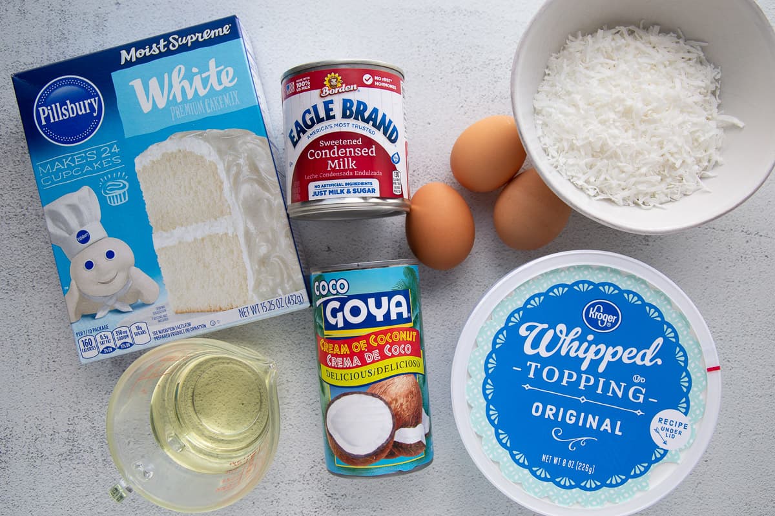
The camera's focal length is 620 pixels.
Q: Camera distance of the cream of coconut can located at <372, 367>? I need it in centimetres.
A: 35.6
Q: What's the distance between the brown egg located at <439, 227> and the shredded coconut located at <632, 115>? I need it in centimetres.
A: 12.8
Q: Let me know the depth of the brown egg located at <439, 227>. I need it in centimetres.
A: 37.7
